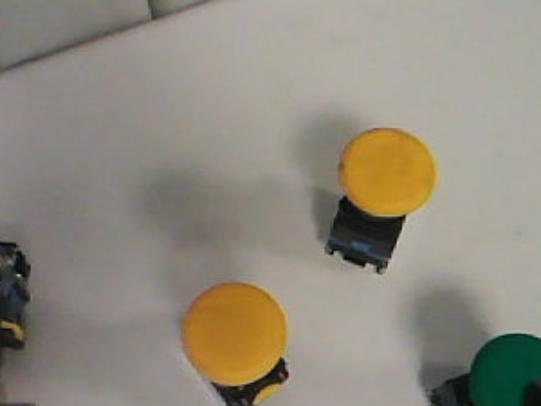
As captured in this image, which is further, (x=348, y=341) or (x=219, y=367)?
(x=348, y=341)

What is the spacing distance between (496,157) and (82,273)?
0.687 ft

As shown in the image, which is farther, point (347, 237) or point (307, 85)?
point (307, 85)

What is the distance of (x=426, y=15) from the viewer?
18.34 inches

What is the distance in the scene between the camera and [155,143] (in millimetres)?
442

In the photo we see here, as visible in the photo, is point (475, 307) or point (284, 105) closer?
point (475, 307)

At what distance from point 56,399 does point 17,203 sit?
0.320 feet

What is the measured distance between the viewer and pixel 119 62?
0.46m

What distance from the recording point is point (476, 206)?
0.43 metres

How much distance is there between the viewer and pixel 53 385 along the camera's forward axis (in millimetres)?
399

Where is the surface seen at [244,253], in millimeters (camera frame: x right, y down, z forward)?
(-12, 24, 422)

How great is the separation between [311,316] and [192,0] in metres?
0.18

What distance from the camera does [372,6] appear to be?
46.7 centimetres

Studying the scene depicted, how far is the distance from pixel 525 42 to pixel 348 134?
0.354ft

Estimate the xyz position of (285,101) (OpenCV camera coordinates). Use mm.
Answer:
(8, -51, 449)

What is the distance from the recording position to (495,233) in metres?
0.42

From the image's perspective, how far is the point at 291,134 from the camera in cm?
44.3

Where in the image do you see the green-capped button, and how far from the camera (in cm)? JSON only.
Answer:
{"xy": [509, 385], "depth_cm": 32.4}
